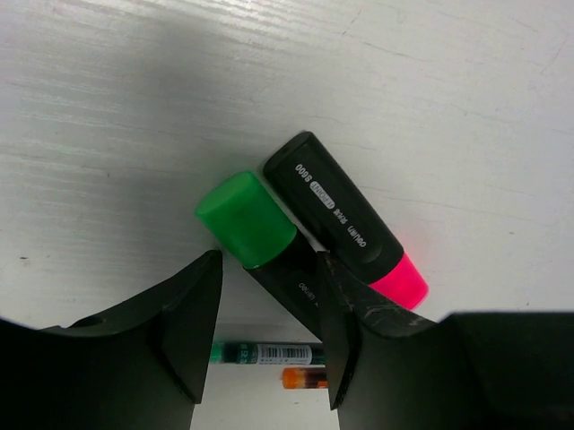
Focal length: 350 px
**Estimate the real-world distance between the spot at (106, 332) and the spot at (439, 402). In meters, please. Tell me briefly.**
Around 0.054 m, point to point.

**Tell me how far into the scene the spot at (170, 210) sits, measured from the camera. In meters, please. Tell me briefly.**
0.137 m or so.

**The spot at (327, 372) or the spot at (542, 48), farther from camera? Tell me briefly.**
The farther one is the spot at (542, 48).

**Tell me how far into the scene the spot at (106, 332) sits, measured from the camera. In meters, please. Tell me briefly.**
Its depth is about 0.062 m.

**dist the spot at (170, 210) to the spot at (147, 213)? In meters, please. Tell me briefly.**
About 0.009 m.

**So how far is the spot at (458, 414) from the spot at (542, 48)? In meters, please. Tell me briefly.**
They're about 0.169 m apart.

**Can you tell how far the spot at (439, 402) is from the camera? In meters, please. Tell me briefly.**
The camera is 0.043 m from the spot at (439, 402).

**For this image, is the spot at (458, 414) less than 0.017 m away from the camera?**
No

